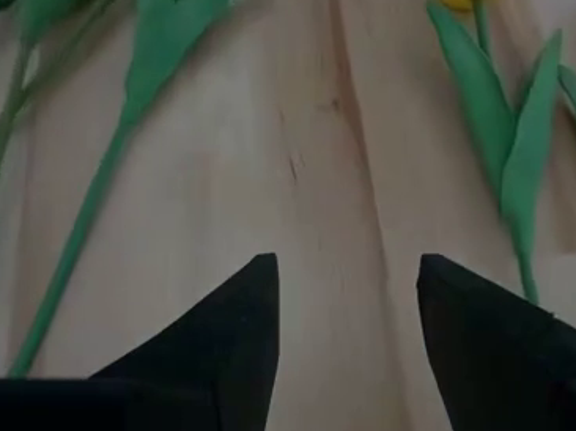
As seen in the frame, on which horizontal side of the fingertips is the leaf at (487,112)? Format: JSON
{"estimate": "right"}
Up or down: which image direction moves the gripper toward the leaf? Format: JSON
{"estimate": "up"}
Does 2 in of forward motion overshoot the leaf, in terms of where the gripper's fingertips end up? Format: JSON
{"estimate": false}
